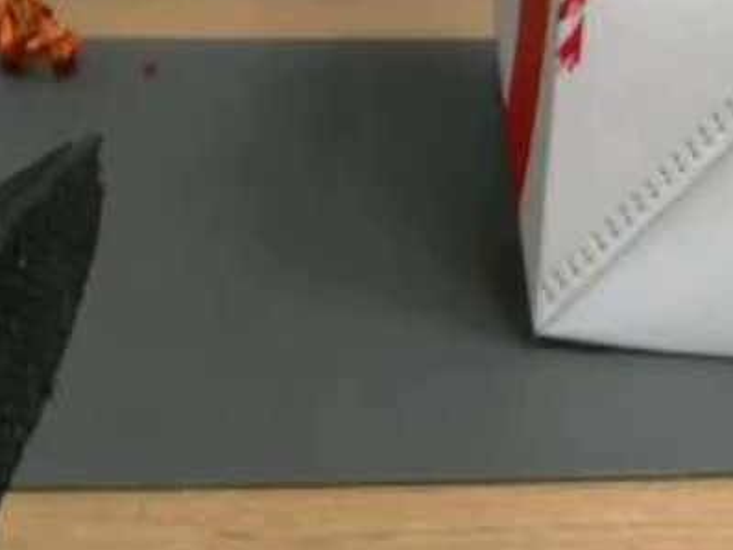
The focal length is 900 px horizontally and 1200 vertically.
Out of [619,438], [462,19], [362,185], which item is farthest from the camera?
[462,19]

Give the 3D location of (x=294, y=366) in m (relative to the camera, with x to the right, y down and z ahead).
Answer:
(-0.022, 0.020, 0.280)

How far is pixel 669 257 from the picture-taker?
0.892ft

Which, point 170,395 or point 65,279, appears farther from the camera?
point 170,395

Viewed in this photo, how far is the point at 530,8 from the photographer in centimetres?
29.0

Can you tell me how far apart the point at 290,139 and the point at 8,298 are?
34.8 cm

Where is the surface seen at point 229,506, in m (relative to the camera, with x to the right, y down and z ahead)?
(-0.034, 0.042, 0.231)

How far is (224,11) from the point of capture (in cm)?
69.2

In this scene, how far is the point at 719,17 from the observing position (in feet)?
0.824

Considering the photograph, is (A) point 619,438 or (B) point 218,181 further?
(B) point 218,181

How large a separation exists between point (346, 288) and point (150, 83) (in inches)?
9.59

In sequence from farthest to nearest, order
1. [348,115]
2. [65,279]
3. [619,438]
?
1. [348,115]
2. [619,438]
3. [65,279]

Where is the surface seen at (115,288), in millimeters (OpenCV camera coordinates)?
(-88, 3, 322)

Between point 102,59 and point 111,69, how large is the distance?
0.081 feet

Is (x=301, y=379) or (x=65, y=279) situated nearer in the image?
(x=65, y=279)

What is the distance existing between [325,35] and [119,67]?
15.0 centimetres

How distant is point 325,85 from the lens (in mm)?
516

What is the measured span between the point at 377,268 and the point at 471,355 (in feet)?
0.196

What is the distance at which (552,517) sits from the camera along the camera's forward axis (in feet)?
0.747

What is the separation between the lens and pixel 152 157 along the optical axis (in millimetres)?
423

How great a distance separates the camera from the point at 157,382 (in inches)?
10.78

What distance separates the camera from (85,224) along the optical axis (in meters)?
0.118

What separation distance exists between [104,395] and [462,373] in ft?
0.348
